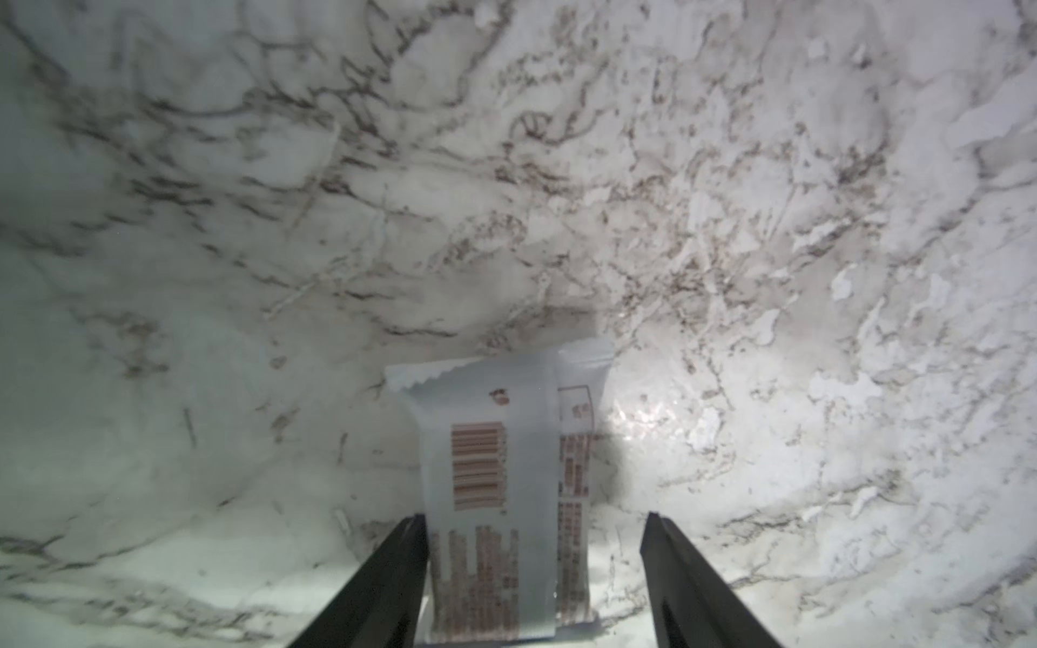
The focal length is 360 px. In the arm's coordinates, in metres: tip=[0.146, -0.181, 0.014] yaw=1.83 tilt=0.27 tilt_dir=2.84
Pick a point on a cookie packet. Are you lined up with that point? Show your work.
Cookie packet: at (493, 494)
Spot straight below the gripper: (530, 535)
Error right in the image ≈ -0.010 m
Error up in the image ≈ 0.019 m
Image right, in the arm's axes = (cos(yaw), sin(yaw)) = (cos(1.83), sin(1.83)) = (-0.256, 0.967)
Image up, in the arm's axes = (-sin(yaw), cos(yaw)) = (-0.967, -0.256)
Move = error right · image right + error up · image up = -0.010 · (-0.256, 0.967) + 0.019 · (-0.967, -0.256) = (-0.016, -0.015) m
Goal = tip + move = (0.146, -0.181) + (-0.016, -0.015) = (0.130, -0.196) m
Length of the move = √((-0.016)² + (-0.015)²) = 0.022 m
Lined up (within 0.02 m)? 0.022 ≥ 0.02, so no
